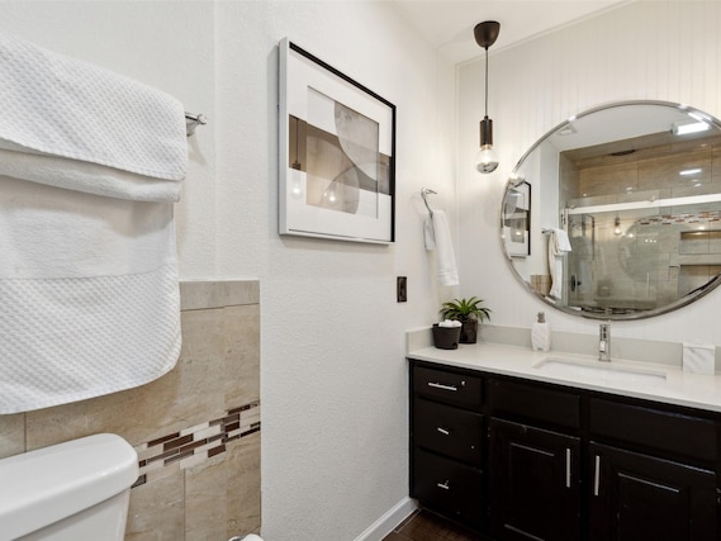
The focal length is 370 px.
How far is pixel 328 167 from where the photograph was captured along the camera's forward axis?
55.1 inches

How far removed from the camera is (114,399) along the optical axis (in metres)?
0.85

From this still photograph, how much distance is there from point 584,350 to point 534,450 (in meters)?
0.63

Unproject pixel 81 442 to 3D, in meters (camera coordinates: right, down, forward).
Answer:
(-0.59, 0.37, 0.78)

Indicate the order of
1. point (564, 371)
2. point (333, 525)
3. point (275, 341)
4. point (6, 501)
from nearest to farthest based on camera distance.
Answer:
point (6, 501)
point (275, 341)
point (333, 525)
point (564, 371)

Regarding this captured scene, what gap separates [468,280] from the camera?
2232 millimetres

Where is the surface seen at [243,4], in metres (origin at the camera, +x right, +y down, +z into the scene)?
(-0.36, -0.82, 1.14)

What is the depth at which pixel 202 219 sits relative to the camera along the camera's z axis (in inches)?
40.2

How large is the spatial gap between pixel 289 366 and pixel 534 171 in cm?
165

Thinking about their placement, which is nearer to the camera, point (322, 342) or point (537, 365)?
point (322, 342)

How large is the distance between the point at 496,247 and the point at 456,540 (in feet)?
4.84

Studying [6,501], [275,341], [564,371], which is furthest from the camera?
[564,371]

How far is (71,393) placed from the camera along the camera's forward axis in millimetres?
743

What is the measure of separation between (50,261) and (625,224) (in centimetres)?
214

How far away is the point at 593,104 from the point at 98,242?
7.09 feet

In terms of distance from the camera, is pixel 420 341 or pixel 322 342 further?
pixel 420 341

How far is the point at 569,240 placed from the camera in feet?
6.20

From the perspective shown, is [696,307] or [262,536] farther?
[696,307]

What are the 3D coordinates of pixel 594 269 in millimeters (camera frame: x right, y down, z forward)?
(1159, -6, 1822)

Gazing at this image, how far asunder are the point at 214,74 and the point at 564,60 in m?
1.80

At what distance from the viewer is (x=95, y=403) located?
2.68 feet

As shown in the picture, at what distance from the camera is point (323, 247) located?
140 cm

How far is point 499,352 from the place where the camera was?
188 cm
